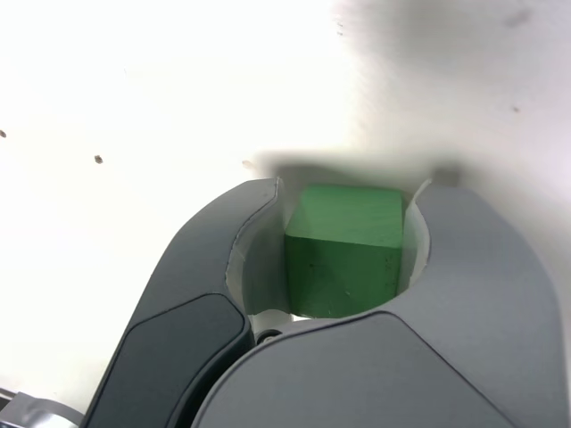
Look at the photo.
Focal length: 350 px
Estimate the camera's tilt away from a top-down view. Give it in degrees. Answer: 35 degrees
